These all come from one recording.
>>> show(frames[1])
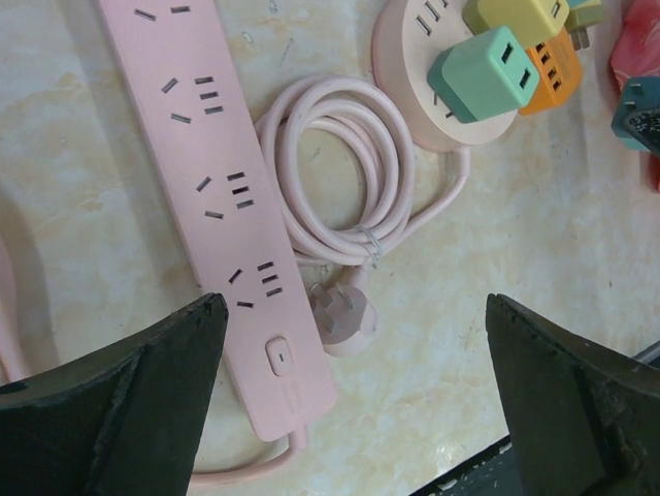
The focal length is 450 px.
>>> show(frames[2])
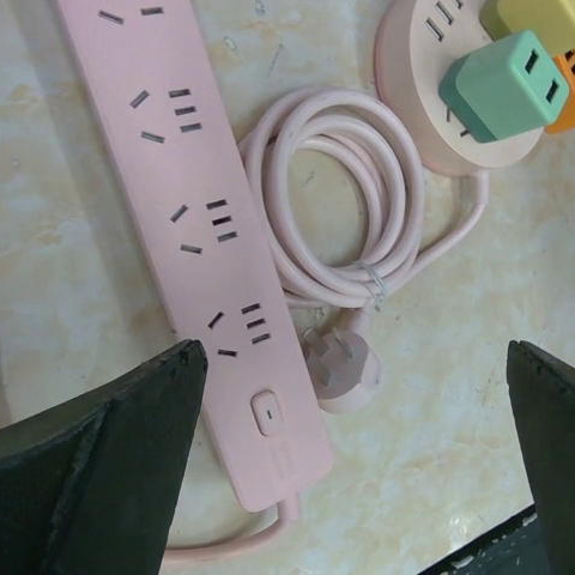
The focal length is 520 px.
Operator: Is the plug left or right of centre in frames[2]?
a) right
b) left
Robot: a
